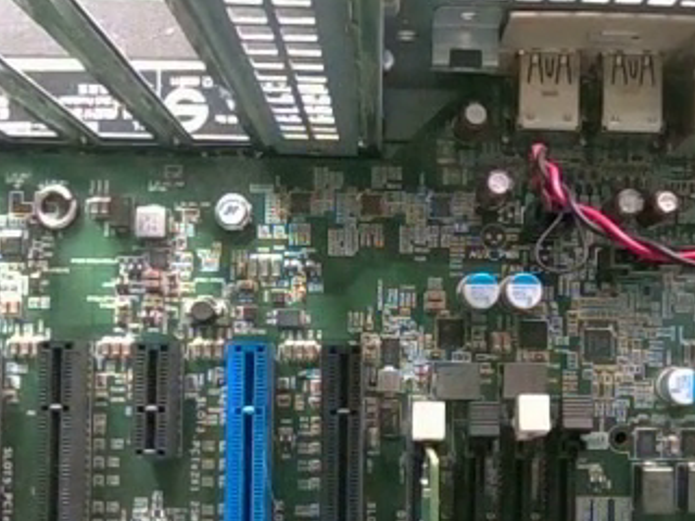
Operator: Along the viewing direction, how far away is the point at (448, 270), in cm? Digits only.
Robot: 19.5
Operator: What is the distance between the camera and the point at (163, 480), in cm? Digits only.
Robot: 19.2
Operator: The point at (292, 337) is how far from the camera, in cm? Digits only.
Robot: 19.5
Operator: Is the point at (77, 94) at less than 40 cm from the camera? True or false?
Robot: True.
